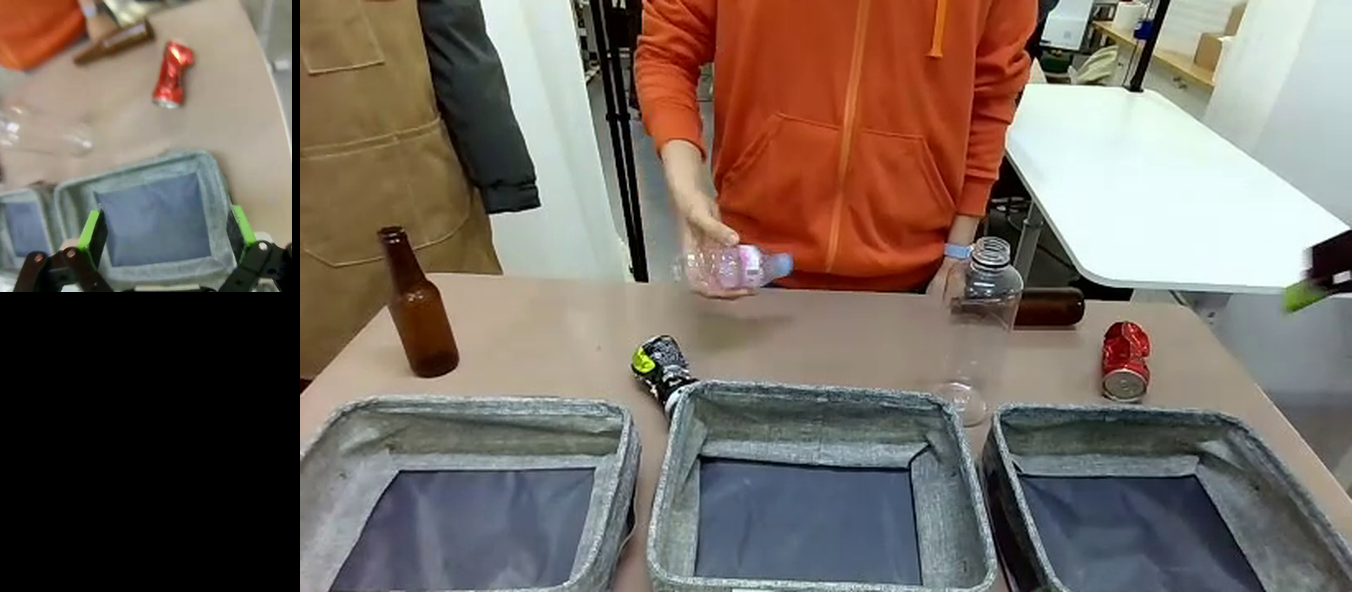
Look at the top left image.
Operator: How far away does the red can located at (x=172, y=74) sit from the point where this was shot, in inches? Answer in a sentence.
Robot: The depth of the red can located at (x=172, y=74) is 14.5in.
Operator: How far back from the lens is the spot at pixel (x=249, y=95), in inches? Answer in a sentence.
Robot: The spot at pixel (x=249, y=95) is at a depth of 14.1in.
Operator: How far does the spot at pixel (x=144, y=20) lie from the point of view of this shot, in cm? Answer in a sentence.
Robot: The spot at pixel (x=144, y=20) has a depth from the camera of 40.9cm.
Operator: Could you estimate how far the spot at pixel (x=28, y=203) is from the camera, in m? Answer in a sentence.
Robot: The range from the camera to the spot at pixel (x=28, y=203) is 0.504m.
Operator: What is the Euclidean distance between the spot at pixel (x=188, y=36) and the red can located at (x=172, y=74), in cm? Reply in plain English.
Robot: Straight-line distance, the spot at pixel (x=188, y=36) to the red can located at (x=172, y=74): 11.8cm.
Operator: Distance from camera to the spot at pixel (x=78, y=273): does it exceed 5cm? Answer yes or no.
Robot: yes
